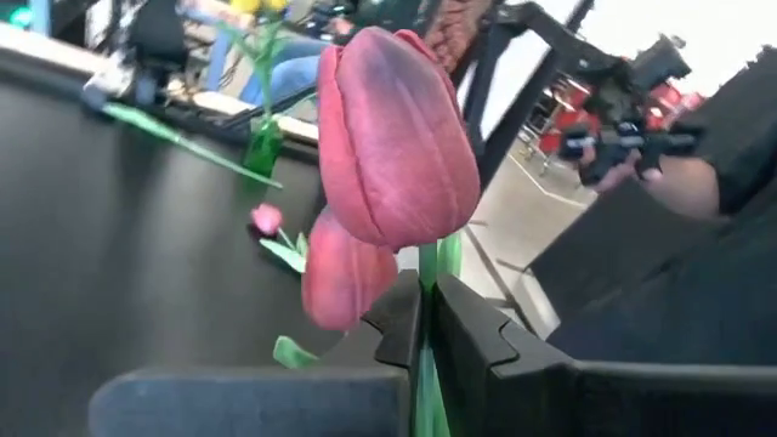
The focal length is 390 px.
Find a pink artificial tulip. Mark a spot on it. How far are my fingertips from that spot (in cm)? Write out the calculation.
Where the fingertips would meet: at (427, 290), depth ≈ 11.0 cm
Pink artificial tulip: at (401, 177), depth ≈ 8.5 cm
Ahead = object depth - fingertip depth = 8.5 - 11.0 = -2.5 cm
Right of the fingertips ≈ -0.8 cm
Down from the fingertips ≈ -2.9 cm
Straight-line distance = √(ahead² + right² + down²) = √((-2.5)² + (-0.8)² + (-2.9)²) = 3.9 cm
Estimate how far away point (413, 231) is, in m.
0.089
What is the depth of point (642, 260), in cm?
199.7
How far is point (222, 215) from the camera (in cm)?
55.7
